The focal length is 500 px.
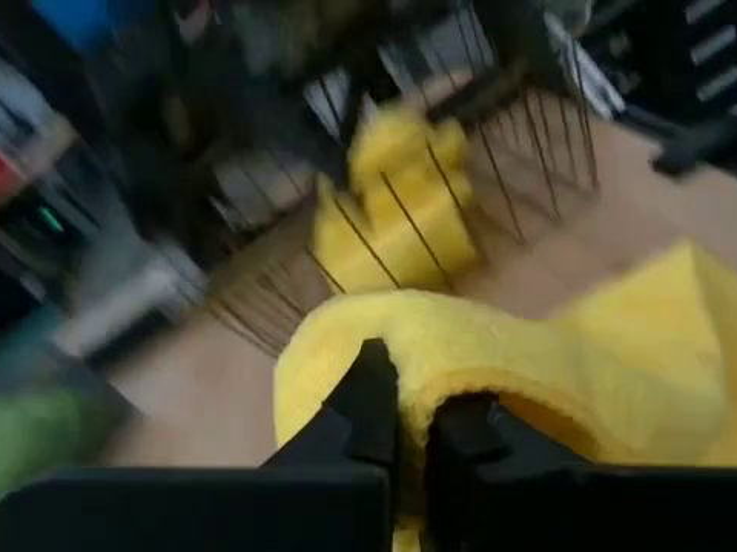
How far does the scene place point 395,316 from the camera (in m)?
0.104

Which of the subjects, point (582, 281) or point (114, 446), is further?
point (114, 446)

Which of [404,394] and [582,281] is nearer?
[404,394]

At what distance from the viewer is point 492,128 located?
1.459 feet

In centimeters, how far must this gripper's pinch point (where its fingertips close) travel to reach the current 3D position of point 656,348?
9.9

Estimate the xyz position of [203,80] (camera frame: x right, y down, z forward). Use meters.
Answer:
(-0.061, -0.072, 0.182)

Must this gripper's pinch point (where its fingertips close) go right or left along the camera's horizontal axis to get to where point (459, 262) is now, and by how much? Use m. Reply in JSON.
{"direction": "right", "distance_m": 0.055}

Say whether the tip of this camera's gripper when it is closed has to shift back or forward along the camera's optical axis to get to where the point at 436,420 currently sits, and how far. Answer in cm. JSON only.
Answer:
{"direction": "back", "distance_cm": 3.5}

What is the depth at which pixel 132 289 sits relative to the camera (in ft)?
1.962

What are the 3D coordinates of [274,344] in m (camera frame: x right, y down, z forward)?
(-0.075, 0.055, 0.396)

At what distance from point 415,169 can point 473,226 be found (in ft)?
0.203

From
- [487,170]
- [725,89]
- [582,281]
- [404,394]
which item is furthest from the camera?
[725,89]

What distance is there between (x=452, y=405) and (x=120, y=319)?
555mm

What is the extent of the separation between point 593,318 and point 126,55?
0.193 meters

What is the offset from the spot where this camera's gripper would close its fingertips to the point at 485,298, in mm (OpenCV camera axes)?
(66, -6, 205)

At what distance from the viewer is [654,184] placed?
1.002 feet

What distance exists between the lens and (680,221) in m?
0.277

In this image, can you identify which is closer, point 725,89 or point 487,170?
point 487,170

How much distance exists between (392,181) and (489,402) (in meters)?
0.275

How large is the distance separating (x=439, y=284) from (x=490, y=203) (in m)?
0.083

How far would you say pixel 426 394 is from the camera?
79mm

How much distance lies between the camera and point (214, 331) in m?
0.462

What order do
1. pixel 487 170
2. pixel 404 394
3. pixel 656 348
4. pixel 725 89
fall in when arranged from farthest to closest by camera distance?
pixel 725 89
pixel 487 170
pixel 656 348
pixel 404 394

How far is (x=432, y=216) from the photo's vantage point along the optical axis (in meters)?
0.334

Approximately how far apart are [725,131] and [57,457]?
0.541 metres

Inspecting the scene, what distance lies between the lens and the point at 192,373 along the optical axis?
17.11 inches

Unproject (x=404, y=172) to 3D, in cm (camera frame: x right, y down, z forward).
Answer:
(2.5, -7.1, 34.4)
